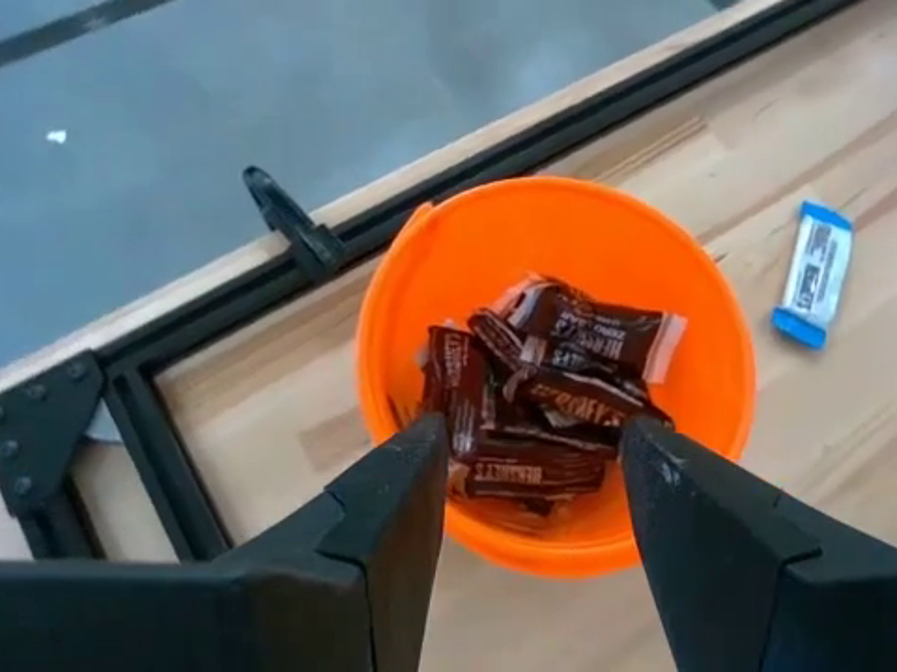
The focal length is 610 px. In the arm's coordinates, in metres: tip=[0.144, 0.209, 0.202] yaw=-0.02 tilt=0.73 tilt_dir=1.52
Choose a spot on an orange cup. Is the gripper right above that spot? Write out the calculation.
Orange cup: at (559, 364)
Where the gripper would land: (499, 527)
Gap right in the picture ≈ 0.026 m
Gap up in the picture ≈ 0.067 m
Picture right, in the arm's axes = (cos(yaw), sin(yaw)) = (cos(-0.02), sin(-0.02)) = (1.000, -0.020)
Picture up, in the arm's axes = (-sin(yaw), cos(yaw)) = (0.020, 1.000)
Move = gap right × picture right + gap up × picture up = 0.026 × (1.000, -0.020) + 0.067 × (0.020, 1.000) = (0.027, 0.066) m
Goal = tip + move = (0.144, 0.209) + (0.027, 0.066) = (0.171, 0.275) m
Length of the move = √(0.027² + 0.066²) = 0.071 m
Lined up (within 0.02 m)? 0.071 ≥ 0.02, so no
